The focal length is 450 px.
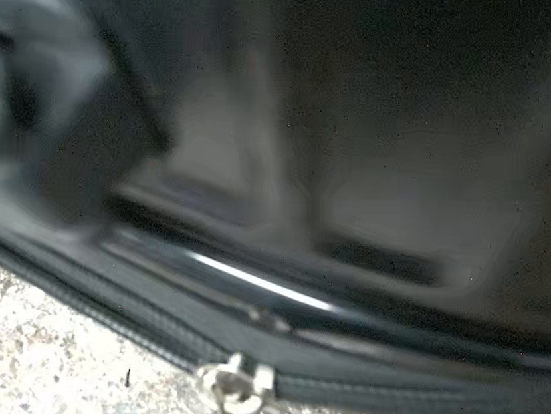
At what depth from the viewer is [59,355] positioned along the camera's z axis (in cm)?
18.6

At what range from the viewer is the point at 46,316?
193mm

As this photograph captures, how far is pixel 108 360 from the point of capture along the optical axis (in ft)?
0.606

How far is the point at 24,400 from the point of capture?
0.585 ft

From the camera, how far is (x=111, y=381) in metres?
0.181

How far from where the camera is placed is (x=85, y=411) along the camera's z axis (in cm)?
17.6

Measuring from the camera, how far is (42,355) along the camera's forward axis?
0.186 meters

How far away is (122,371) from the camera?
0.599ft
